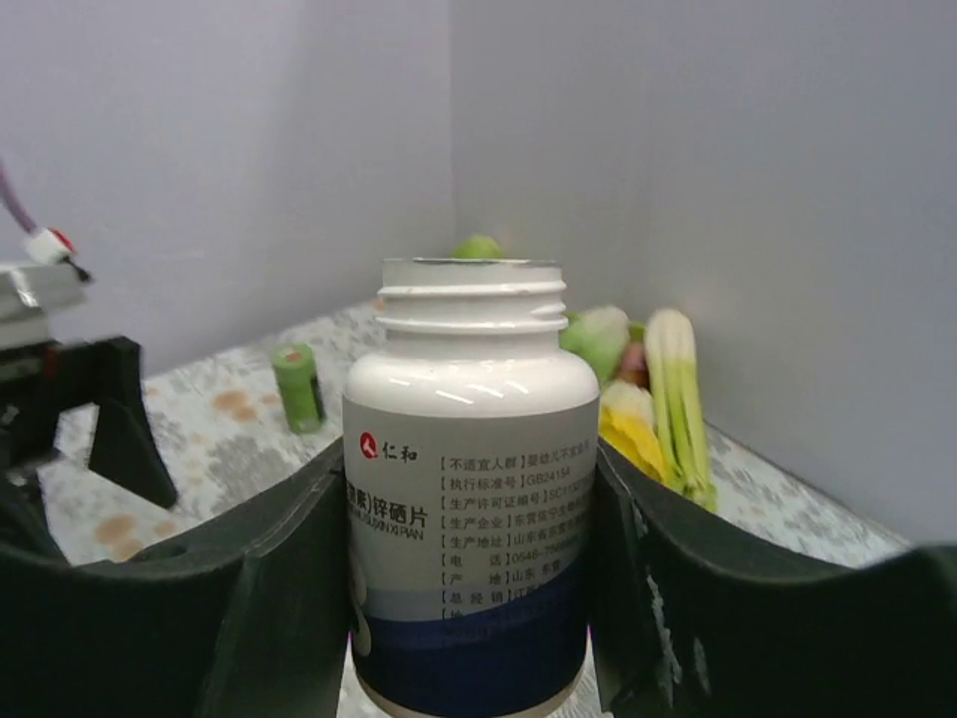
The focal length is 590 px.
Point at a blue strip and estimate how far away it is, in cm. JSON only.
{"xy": [497, 661], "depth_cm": 10.5}
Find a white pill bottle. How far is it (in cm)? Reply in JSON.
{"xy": [470, 418], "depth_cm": 9.5}
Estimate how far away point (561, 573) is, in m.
0.107
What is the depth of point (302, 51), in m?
0.808
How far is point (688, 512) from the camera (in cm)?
9.1
